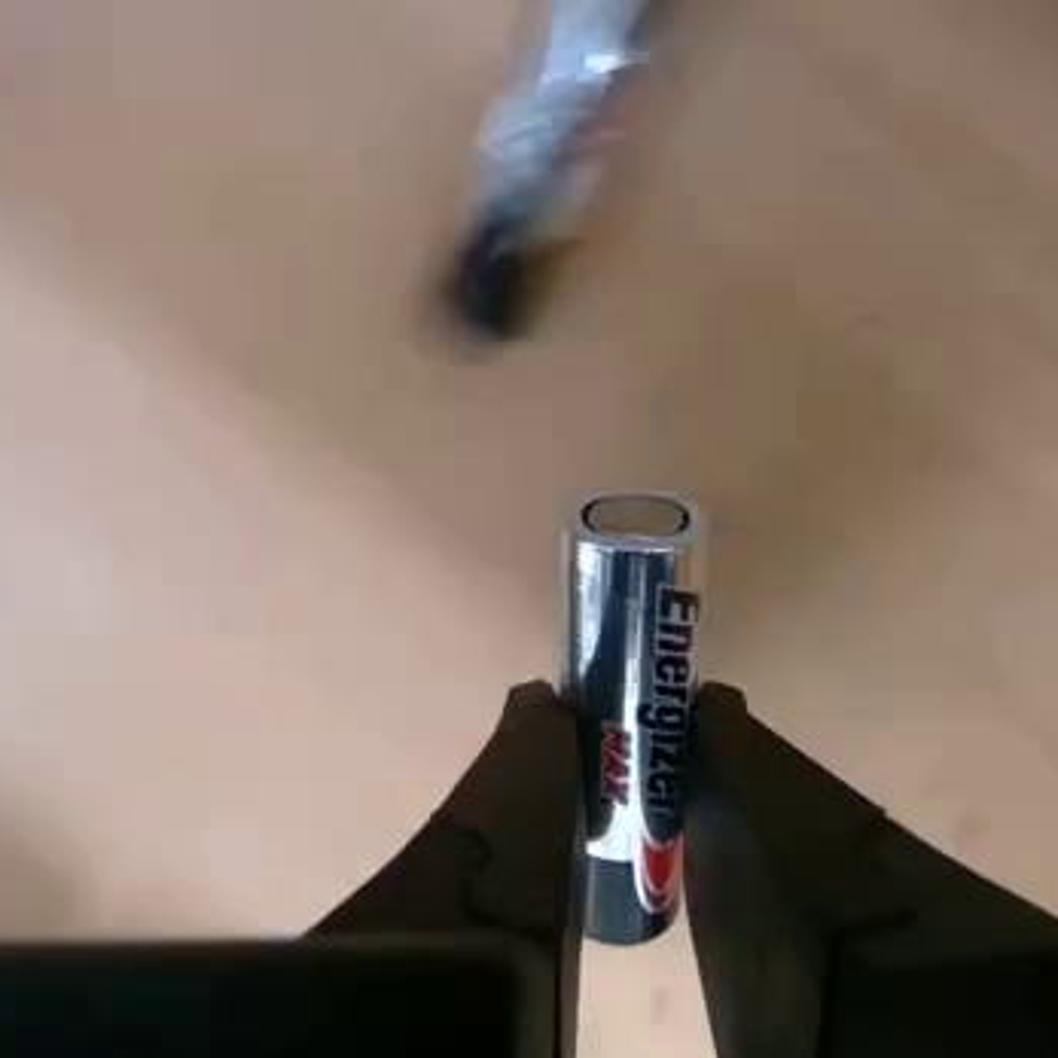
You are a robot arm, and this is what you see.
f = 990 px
How far away from the viewer does the silver battery located at x=635, y=708 sit?
[a] 186 millimeters
[b] 93 millimeters
Answer:
[b] 93 millimeters
Give me the width of the silver battery located at x=635, y=708, please. Give it in mm.
Answer:
10 millimeters
What is the maximum extent of the silver battery located at x=635, y=708?
[a] 22 millimeters
[b] 45 millimeters
Answer:
[b] 45 millimeters
